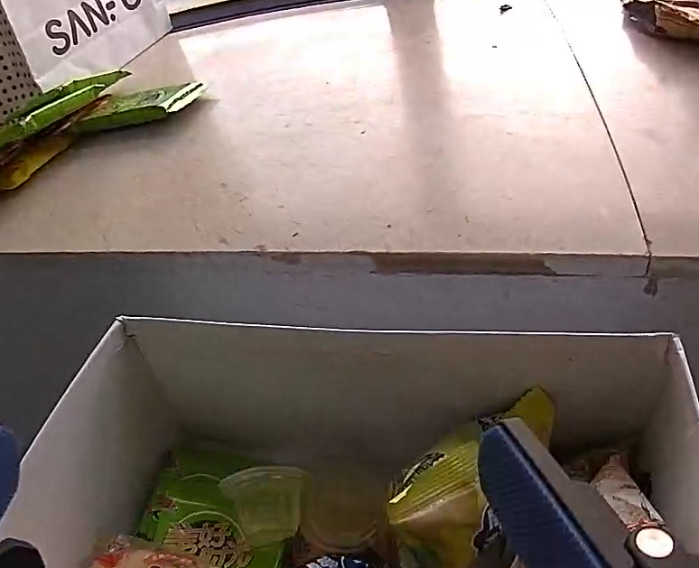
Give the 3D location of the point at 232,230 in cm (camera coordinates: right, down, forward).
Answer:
(-6.8, -3.1, 31.7)

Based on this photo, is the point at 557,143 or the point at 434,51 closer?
the point at 557,143

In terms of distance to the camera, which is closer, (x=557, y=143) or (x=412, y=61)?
(x=557, y=143)

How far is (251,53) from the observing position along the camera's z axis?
57.3cm

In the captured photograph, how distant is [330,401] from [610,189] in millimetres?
194

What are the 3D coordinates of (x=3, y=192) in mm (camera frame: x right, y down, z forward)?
(-315, -84, 434)

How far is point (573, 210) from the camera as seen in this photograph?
278 millimetres

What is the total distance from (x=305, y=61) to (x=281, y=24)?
17.5 cm

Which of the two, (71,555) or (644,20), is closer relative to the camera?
(71,555)

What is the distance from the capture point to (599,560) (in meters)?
0.072

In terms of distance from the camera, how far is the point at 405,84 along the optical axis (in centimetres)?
43.1

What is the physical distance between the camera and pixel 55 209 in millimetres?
385

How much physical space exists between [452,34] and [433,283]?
1.116 ft

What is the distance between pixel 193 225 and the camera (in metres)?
0.328

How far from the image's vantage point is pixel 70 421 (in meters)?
0.249

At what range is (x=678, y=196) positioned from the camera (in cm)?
27.1

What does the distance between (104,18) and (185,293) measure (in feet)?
1.684
